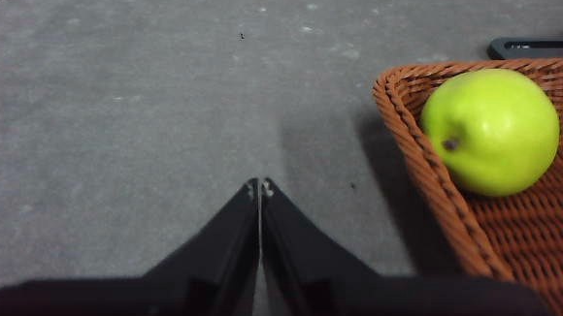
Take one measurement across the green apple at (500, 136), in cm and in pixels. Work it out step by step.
True size ≈ 7.1 cm
Edge pixels: (455, 75), (534, 182)
Size in pixels = √((534 - 455)² + (182 - 75)²) = 133 px
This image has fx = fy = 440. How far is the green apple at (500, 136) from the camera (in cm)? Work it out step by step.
Depth = focal length × true size / size in pixels = 440 × 7.1 / 133 = 23.5 cm
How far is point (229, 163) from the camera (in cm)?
32.0
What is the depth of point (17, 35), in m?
0.522
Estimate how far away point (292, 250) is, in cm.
8.8
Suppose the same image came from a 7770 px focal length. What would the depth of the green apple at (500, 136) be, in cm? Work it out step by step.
Depth = focal length × true size / size in pixels = 7770 × 7.1 / 133 = 414.8 cm
